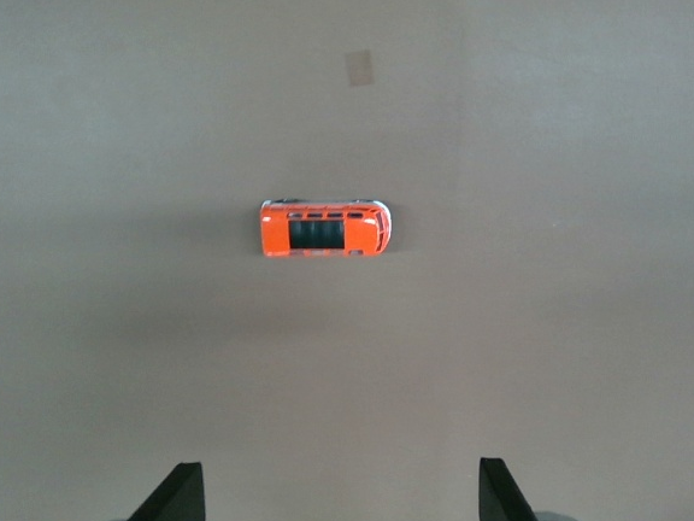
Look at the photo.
(1) How far must I push the gripper forward so the fingertips line up with the bus (centimeters)?
Solution: 26.8 centimeters along the approach axis.
(2) Tell me which way, left or right, the TCP should go for the bus.
Solution: For the bus, it's left.
(3) In the hand cam, gripper up or down to aim squarely at the bus?
Solution: Up, as the camera sees it.
